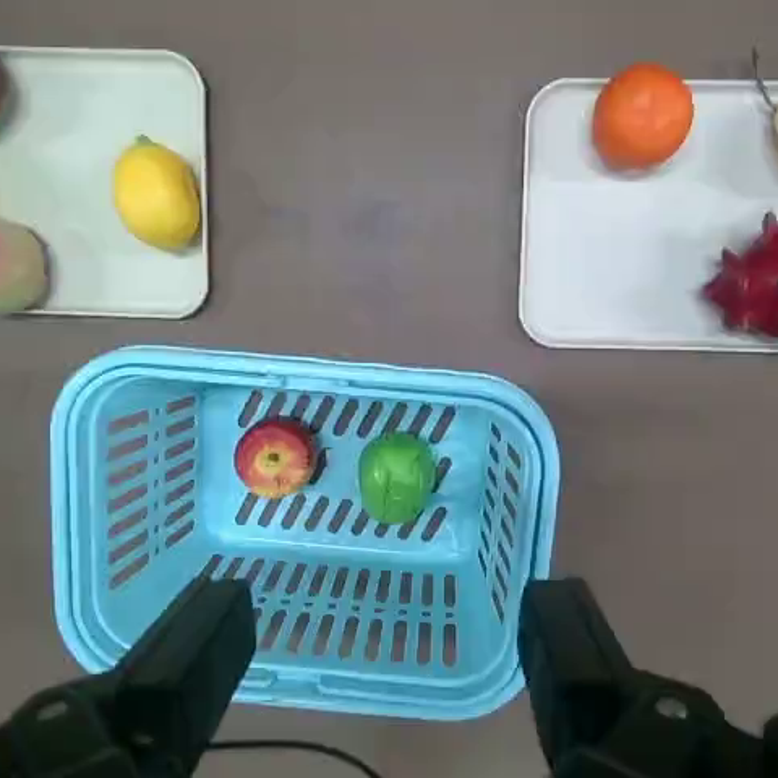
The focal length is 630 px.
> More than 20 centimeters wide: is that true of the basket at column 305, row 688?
yes
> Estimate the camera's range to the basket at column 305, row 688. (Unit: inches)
16.8
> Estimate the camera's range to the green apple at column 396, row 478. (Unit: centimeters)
50.0
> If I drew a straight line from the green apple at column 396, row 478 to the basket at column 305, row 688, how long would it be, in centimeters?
16.3
